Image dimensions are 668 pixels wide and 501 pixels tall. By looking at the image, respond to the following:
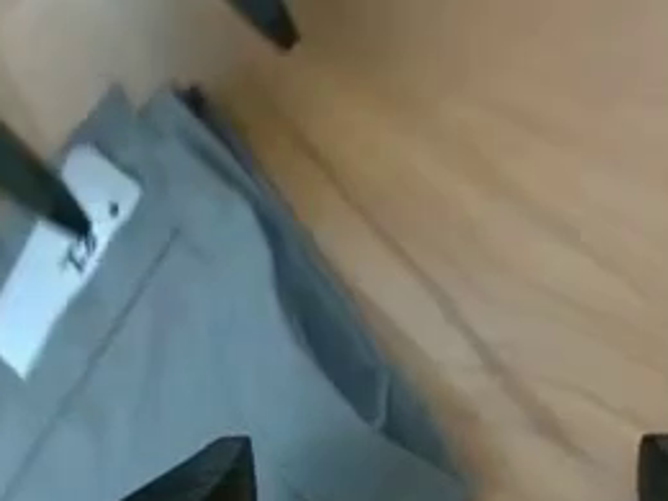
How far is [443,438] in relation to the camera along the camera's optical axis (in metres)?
0.123

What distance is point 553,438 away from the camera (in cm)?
11.3

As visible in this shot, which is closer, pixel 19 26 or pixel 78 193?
pixel 78 193

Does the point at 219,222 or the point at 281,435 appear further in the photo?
the point at 219,222

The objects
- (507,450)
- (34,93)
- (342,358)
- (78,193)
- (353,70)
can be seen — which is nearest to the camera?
(507,450)

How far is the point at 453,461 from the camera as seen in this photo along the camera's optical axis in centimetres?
12.1

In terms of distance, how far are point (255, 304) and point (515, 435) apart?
0.180 feet

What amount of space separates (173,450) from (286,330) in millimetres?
33

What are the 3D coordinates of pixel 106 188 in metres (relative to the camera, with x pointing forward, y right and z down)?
(0.185, -0.049, -0.013)

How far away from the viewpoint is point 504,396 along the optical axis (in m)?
0.120

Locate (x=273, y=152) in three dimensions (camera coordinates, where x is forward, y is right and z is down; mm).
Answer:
(166, -11, -18)

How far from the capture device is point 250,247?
156mm

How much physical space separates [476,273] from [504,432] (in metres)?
0.026

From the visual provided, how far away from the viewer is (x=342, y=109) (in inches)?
6.27

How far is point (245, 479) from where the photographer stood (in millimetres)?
97

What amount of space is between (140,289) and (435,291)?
0.220 ft

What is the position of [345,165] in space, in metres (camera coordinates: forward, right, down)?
(0.154, 0.002, -0.015)

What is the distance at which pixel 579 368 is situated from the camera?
0.378 feet

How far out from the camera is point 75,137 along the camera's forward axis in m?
0.202

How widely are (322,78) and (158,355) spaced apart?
0.205ft

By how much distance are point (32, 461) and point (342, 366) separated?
0.080 meters

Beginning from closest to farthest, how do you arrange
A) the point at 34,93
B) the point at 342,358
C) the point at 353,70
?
1. the point at 342,358
2. the point at 353,70
3. the point at 34,93

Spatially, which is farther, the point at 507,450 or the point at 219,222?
the point at 219,222
